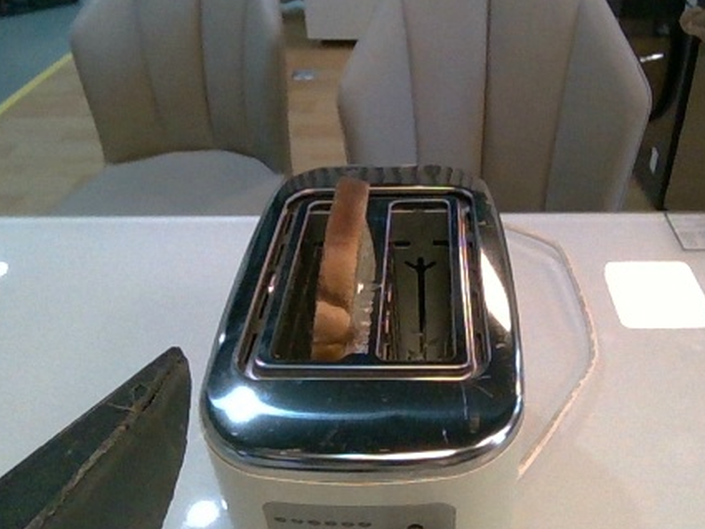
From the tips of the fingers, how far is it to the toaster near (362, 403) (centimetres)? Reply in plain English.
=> From the fingertips, the distance to the toaster near (362, 403) comes to 19.9 centimeters.
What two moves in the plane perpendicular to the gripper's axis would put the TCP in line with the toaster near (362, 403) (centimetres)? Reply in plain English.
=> The alignment correction needed for the toaster near (362, 403) in the gripper's frame is 2.8 centimeters to the left and 14.2 centimeters down.
